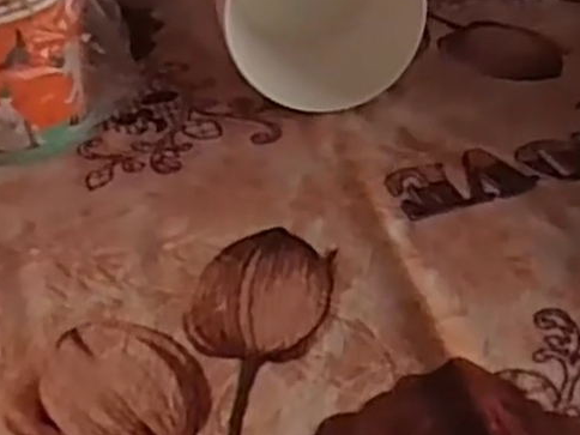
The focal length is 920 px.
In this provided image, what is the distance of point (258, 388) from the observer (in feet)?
1.783

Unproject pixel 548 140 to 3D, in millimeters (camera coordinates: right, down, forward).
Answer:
(203, -60, 711)

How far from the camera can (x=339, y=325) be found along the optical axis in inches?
22.79

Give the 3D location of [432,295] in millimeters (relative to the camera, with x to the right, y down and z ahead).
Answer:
(92, 51, 588)

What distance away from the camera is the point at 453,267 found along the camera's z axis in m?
0.610

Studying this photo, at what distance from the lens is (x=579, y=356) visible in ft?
1.759

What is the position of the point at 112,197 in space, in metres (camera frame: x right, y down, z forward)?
(-0.138, -0.016, 0.723)

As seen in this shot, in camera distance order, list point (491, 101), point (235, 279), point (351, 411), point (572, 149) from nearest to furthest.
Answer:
point (351, 411)
point (235, 279)
point (572, 149)
point (491, 101)

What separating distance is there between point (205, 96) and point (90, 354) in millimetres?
323

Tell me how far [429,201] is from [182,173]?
20.2 cm

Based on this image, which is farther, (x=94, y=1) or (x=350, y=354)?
(x=94, y=1)

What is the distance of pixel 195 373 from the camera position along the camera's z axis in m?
0.558

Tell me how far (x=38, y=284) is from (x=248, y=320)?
0.520 ft

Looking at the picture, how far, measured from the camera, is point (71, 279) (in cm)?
64.7

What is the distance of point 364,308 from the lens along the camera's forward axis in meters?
0.588

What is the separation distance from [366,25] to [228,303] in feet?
1.268

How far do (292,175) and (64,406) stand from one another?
260mm

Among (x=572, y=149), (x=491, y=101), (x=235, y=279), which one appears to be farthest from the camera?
(x=491, y=101)

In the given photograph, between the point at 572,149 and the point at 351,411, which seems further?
the point at 572,149

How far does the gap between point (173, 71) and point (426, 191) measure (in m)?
0.334

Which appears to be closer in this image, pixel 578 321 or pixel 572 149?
pixel 578 321

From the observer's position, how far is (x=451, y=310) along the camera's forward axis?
1.886ft

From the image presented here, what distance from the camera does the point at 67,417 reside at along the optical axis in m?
0.541
